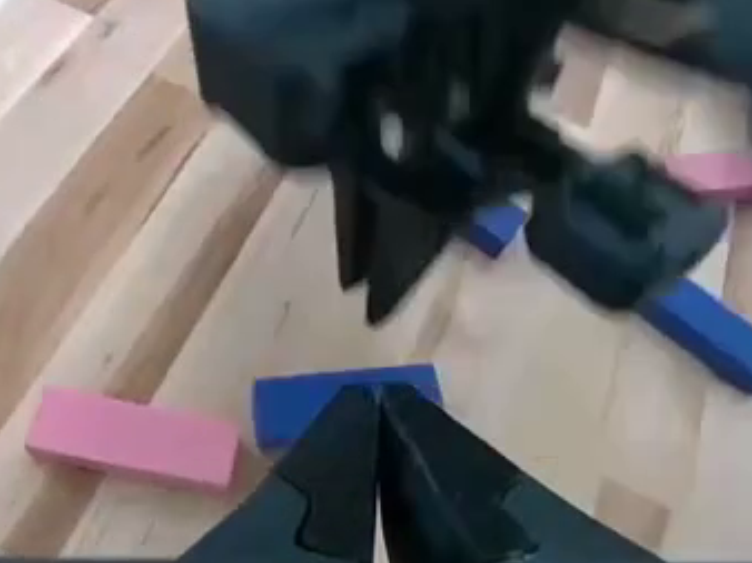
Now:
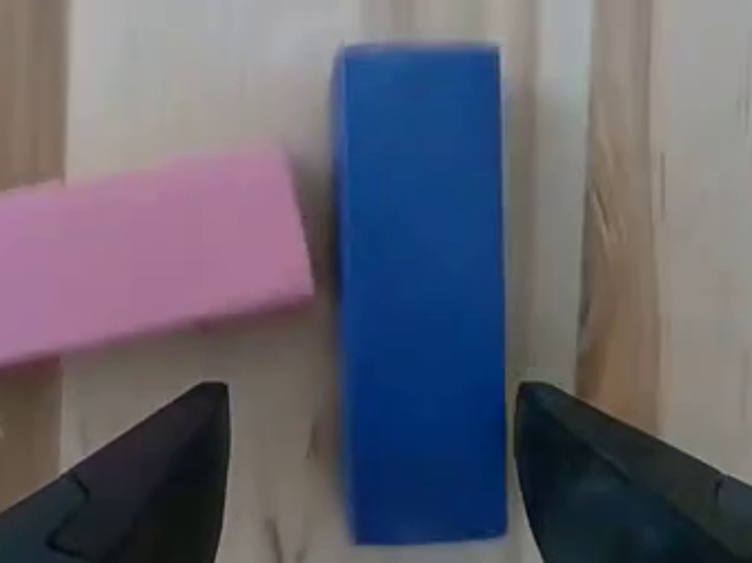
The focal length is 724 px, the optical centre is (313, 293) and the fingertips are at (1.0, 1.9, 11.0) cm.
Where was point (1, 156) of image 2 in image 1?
[128, 389]
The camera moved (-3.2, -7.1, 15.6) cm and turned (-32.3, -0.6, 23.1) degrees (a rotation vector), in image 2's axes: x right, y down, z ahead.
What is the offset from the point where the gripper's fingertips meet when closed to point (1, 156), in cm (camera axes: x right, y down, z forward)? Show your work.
In image 1: (128, 389)
Lens distortion: small
Corrected for the turn = (128, 389) rotated by (32.3, 0.6, -23.1) degrees = (95, 44)
Disparity in y = 44 - 156 = -112 px
Pixels from centre = 44 - 293 = -249 px
Depth = (focal length * move down - pixels from centre * move ahead) / disparity = (724 * (-7.1) - (-249) * 15.6) / (-112) = (-5140.4 - (-3884.4)) / (-112) = -1256 / (-112) = 11.2 cm
Right of the camera = (x - centre x) * depth / focal length = (1 - 313) * 11.2 / 724 = -4.8 cm
Down from the camera = (y - centre y) * depth / focal length = (156 - 293) * 11.2 / 724 = -2.1 cm
From the fingertips = (right, down, depth) - fingertips = (-4.8, -2.1, 11.2) - (1.0, 1.9, 11.0) = (-5.8, -4.0, 0.2) cm
If I closed now, would that point be between the fingertips? no
